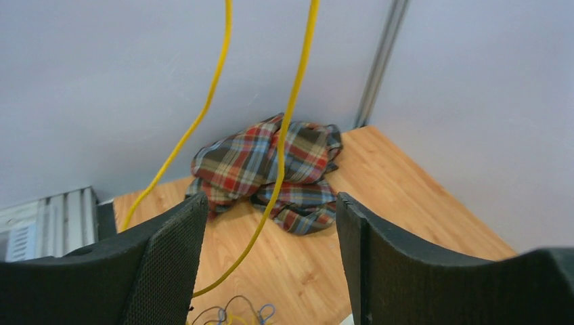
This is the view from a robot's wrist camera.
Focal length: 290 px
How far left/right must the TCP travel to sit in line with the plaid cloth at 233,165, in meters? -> 0.089 meters to the left
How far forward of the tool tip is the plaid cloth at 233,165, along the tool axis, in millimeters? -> 265 millimeters
